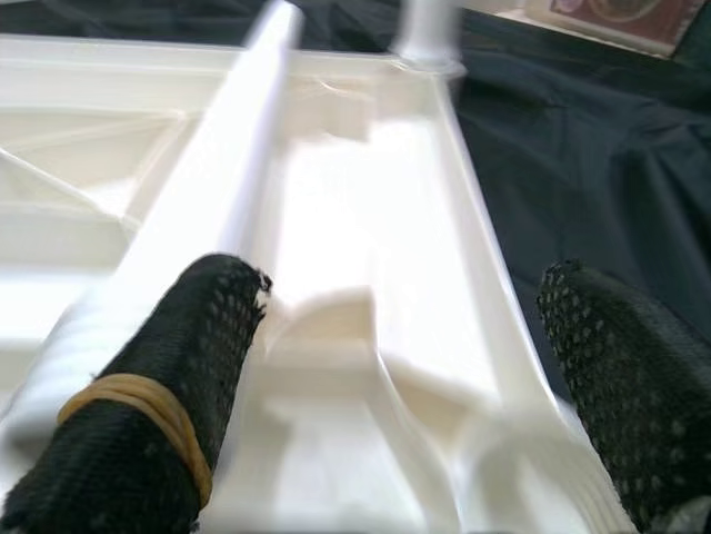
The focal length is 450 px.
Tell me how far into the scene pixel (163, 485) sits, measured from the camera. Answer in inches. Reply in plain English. It's about 2.3 inches away.
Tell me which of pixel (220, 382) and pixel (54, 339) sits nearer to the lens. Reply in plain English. Pixel (220, 382).
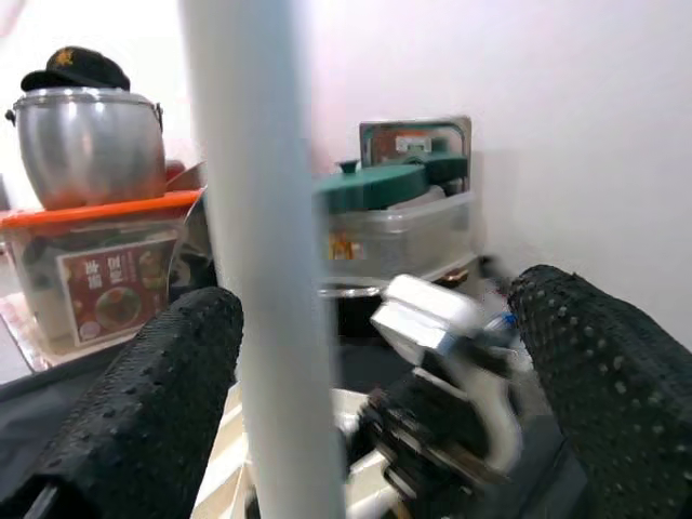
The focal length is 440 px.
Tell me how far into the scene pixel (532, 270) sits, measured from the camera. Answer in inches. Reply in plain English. It's about 3.8 inches away.
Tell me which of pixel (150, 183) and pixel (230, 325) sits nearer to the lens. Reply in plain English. Pixel (230, 325).
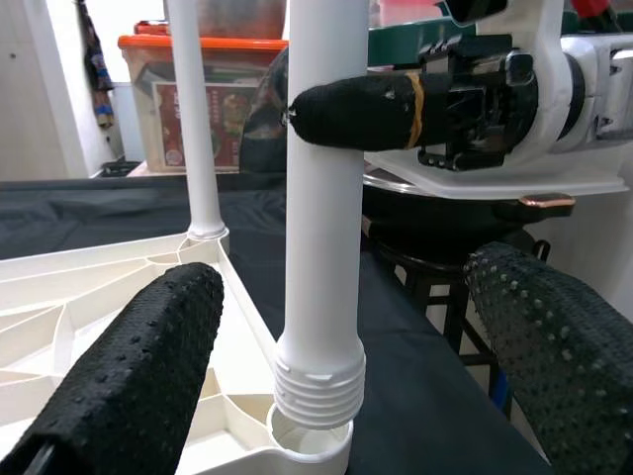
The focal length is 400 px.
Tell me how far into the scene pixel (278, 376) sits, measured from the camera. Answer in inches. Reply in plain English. It's about 7.9 inches away.
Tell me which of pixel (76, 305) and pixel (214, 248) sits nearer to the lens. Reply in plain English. Pixel (76, 305).
